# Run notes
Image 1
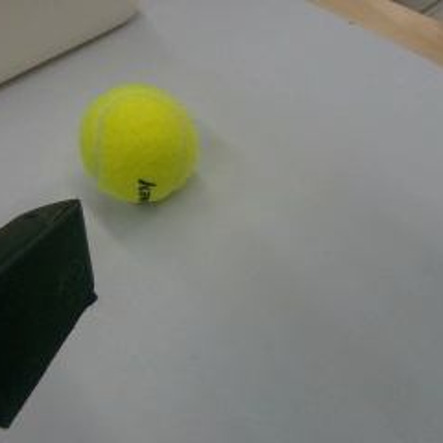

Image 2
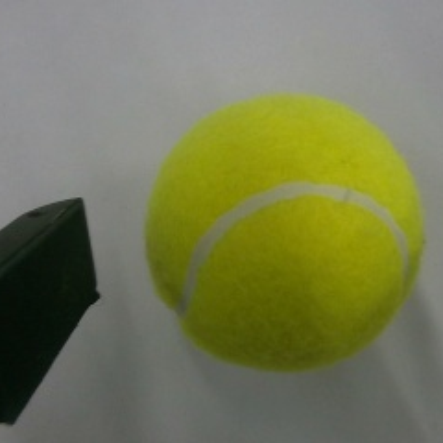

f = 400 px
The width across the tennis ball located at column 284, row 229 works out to 60 mm.
